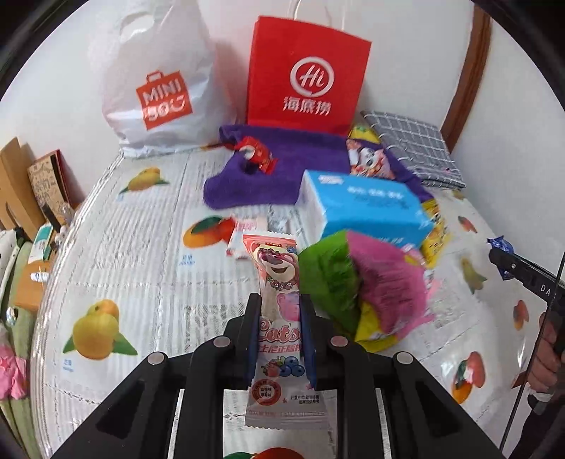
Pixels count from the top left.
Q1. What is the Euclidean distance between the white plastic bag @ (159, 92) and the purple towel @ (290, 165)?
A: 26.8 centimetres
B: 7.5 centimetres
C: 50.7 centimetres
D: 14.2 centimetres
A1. A

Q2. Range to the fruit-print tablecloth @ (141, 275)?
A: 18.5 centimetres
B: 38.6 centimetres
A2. A

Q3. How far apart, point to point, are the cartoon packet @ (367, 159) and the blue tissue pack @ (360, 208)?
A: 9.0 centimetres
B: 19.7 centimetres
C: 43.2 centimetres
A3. B

